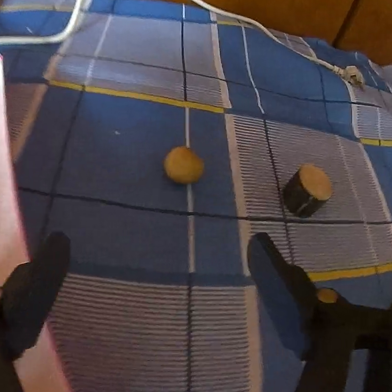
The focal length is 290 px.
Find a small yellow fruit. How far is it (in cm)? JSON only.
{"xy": [183, 165], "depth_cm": 19.3}
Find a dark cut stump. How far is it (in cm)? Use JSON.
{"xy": [307, 190], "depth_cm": 19.0}
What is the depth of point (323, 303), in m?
0.066
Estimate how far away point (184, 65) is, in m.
0.292
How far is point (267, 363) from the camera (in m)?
0.133
